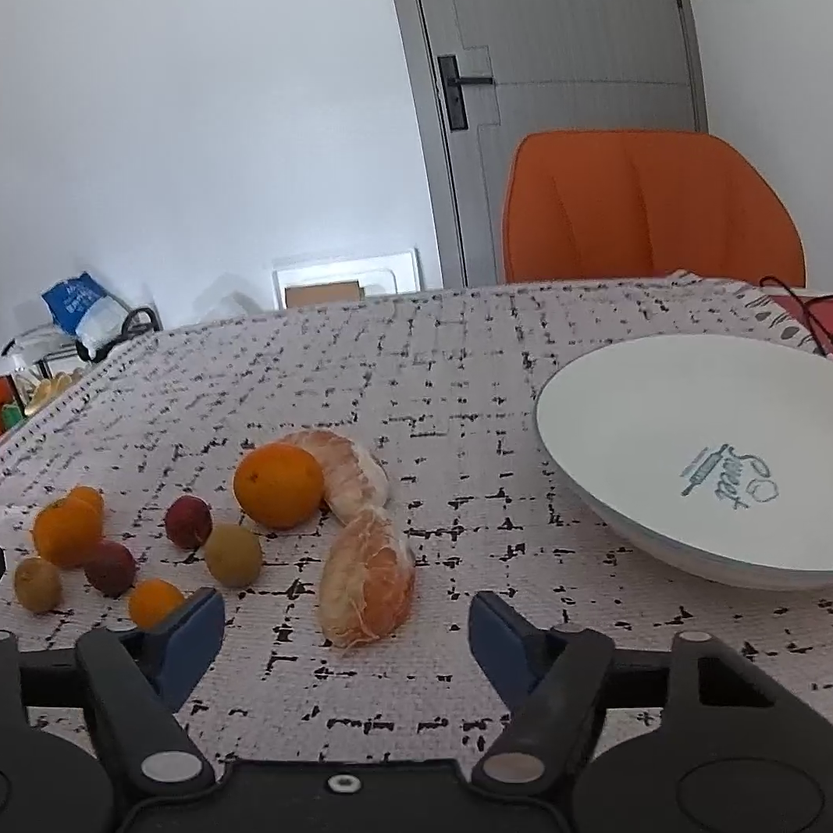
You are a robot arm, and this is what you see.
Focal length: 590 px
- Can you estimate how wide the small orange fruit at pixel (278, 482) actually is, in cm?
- That'd be about 4.2 centimeters.
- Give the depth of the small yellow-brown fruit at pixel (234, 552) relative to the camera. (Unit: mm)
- Around 243 millimeters.
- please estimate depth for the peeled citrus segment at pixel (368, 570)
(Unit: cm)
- About 21.7 centimeters.
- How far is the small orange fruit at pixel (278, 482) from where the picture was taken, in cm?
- 26.6 centimeters, roughly.
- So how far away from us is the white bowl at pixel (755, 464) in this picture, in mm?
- 238 millimeters.
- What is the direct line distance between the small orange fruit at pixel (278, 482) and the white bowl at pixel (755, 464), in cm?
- My estimate is 23.5 centimeters.
